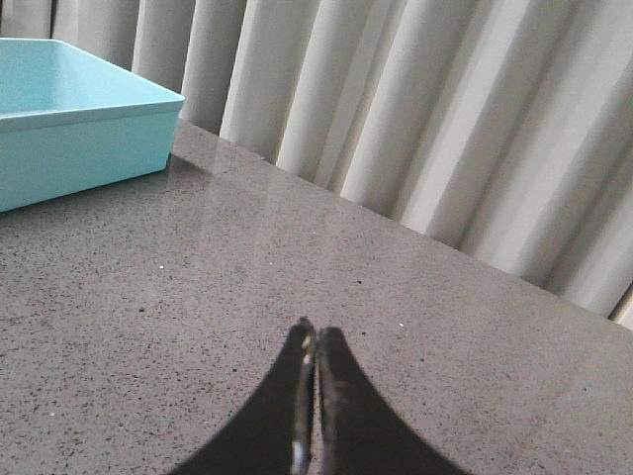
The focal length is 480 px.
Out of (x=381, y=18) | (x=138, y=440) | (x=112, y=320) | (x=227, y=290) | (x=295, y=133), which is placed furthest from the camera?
(x=295, y=133)

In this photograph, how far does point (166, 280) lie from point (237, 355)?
4.39 inches

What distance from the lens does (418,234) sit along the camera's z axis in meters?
0.714

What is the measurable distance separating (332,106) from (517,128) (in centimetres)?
26.8

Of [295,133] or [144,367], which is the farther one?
[295,133]

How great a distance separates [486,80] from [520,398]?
38.7cm

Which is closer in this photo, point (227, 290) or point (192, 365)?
point (192, 365)

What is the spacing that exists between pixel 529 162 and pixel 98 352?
567 mm

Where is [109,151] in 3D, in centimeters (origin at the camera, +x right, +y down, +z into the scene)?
(-23.9, -8.5, 55.2)

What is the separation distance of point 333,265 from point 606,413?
30.7 centimetres

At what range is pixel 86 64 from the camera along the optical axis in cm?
66.8

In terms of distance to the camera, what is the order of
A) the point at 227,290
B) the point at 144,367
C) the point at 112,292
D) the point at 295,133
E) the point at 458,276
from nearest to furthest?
the point at 144,367 → the point at 112,292 → the point at 227,290 → the point at 458,276 → the point at 295,133

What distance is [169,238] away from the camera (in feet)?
1.699

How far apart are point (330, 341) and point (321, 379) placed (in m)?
0.014

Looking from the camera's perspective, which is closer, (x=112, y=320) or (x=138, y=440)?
(x=138, y=440)

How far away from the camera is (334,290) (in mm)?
523

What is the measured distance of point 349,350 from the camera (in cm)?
10.1

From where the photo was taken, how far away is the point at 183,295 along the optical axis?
0.443 m

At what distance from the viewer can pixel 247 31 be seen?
0.732 m

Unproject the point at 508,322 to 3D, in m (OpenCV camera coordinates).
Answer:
(0.218, 0.110, 0.565)

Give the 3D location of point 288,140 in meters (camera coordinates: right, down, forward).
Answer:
(-0.052, -0.140, 0.779)

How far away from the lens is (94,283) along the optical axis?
0.424 meters

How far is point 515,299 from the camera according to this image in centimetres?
61.9
